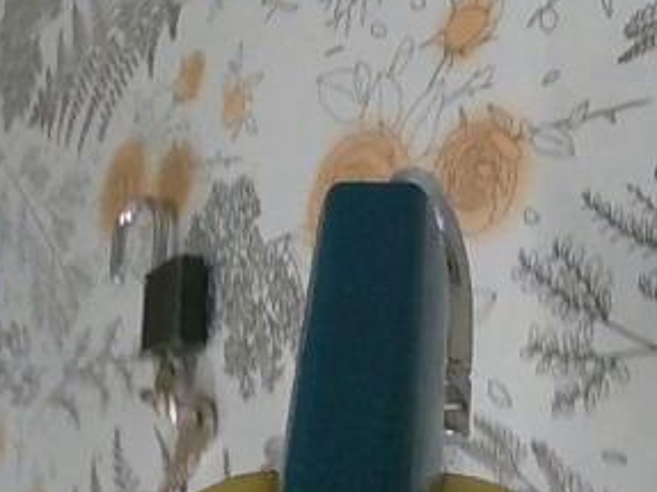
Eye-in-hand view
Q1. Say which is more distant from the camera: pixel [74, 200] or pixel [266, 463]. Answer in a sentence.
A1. Pixel [74, 200], it's more distant.

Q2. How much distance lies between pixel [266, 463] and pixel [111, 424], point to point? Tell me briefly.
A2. Approximately 10.0 centimeters.

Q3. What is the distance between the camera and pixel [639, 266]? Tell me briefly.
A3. Around 16.3 centimeters.

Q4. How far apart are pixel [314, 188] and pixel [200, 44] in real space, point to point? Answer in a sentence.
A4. The distance is about 10.1 centimeters.

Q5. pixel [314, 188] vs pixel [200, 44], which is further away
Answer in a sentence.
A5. I'd go with pixel [200, 44].

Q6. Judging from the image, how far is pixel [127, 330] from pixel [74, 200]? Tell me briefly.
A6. Roughly 8.9 centimeters in a straight line.

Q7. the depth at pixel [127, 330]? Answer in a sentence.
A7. The camera is 32.7 centimeters from pixel [127, 330].

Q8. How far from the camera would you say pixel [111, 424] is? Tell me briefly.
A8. 32.4 centimeters from the camera.

